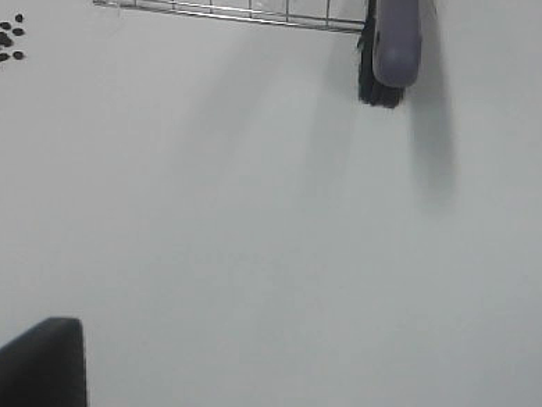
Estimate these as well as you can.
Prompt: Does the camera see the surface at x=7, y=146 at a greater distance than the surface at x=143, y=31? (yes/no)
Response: no

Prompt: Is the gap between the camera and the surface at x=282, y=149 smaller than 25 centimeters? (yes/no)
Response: no

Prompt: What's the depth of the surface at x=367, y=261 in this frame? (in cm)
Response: 45.2 centimeters

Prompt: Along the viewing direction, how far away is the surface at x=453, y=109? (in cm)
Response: 55.9 centimeters

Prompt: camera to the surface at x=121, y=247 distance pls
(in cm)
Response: 46.2 centimeters

